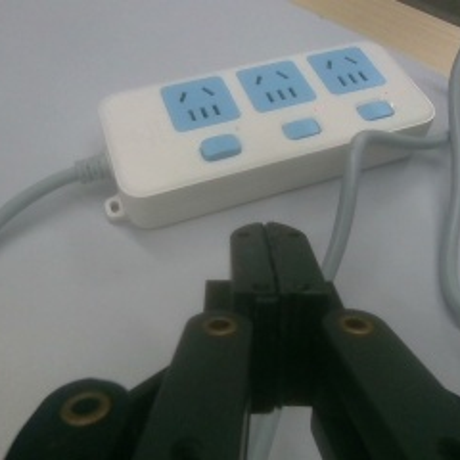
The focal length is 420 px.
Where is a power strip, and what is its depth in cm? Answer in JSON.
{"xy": [269, 135], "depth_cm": 20.3}
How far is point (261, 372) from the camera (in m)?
0.081
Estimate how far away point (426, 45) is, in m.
0.322
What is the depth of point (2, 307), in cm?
18.6
